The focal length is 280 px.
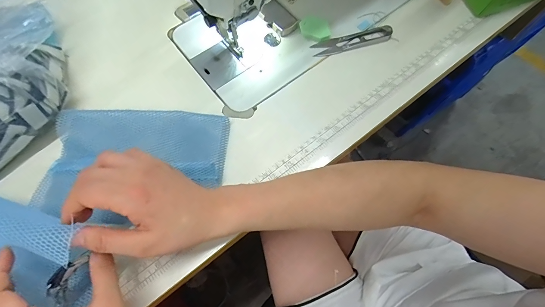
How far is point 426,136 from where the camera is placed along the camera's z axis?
107.6 cm

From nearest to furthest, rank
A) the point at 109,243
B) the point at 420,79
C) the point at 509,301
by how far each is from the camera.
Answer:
1. the point at 109,243
2. the point at 509,301
3. the point at 420,79

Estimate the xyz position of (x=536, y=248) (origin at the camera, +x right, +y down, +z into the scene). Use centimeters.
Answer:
(21.6, 7.8, 23.1)

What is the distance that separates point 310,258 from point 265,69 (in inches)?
11.12

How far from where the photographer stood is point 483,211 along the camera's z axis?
255mm

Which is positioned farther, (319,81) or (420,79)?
(420,79)

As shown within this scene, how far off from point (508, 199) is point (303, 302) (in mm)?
285

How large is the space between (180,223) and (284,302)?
25.2 centimetres

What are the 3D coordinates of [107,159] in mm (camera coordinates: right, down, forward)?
(-158, 6, 270)

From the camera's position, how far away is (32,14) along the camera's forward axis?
1.080 feet

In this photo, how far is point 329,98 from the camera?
1.562ft

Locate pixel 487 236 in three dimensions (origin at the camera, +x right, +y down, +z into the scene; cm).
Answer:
(19.6, 7.6, 25.7)

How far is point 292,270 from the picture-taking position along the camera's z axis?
42.0cm

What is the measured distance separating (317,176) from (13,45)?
363 millimetres

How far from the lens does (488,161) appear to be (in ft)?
3.474

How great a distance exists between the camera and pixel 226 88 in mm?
384

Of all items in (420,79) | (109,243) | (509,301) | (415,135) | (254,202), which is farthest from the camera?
(415,135)

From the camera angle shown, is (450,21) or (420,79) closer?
(450,21)

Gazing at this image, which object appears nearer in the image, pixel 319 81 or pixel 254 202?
pixel 254 202

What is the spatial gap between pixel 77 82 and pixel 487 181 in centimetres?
53.2

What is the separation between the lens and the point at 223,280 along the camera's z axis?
92.2cm

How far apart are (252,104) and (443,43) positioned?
0.287 meters

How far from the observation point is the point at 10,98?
31.5cm
